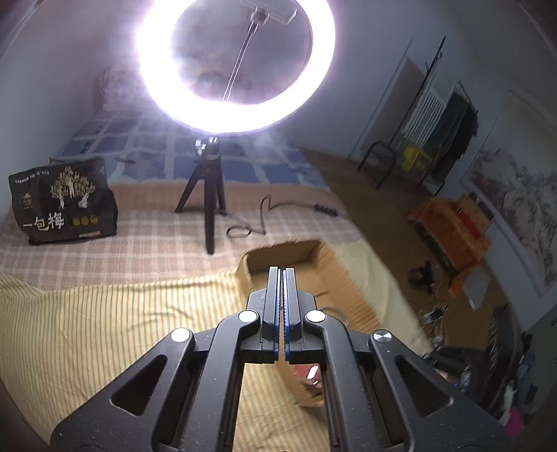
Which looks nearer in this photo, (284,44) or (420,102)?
(284,44)

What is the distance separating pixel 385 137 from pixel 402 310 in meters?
2.203

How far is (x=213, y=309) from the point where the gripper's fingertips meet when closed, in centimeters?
22.3

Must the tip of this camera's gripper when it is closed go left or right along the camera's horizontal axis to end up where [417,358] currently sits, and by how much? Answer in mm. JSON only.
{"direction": "right", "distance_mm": 47}

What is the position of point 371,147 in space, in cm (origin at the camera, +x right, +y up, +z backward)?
(86.3, 67.6, -181.3)

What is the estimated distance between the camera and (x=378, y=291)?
439mm

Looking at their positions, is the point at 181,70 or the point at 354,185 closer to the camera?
the point at 181,70

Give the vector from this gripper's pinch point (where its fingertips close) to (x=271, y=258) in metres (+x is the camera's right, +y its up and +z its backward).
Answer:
(-0.015, -0.033, -0.241)

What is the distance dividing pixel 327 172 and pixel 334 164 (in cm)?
28.1

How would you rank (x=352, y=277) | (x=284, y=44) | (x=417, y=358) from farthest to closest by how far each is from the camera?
(x=352, y=277) > (x=284, y=44) > (x=417, y=358)

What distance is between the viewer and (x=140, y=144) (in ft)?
1.855

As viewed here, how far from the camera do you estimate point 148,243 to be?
1.111 feet

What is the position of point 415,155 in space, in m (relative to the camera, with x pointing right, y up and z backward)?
(1.368, 0.646, -1.780)

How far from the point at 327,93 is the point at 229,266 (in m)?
1.714

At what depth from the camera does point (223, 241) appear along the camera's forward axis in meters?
0.411

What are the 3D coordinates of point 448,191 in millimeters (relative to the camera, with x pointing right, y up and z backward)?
(2522, 423, -2454)

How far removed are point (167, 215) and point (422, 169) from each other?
2.458 metres

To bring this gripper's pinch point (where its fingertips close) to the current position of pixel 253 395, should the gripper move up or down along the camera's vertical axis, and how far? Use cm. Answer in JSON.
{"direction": "down", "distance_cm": 20.9}

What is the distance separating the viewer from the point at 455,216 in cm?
136.5

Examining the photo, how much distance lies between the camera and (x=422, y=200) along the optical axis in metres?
2.231

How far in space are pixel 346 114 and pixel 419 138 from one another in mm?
774

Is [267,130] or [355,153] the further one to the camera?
[355,153]

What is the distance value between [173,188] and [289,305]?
467 millimetres

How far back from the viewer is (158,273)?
0.307 metres

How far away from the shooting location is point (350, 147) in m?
2.062

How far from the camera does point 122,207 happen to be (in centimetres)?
36.5

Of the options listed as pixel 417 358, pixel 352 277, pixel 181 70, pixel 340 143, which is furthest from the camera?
pixel 340 143
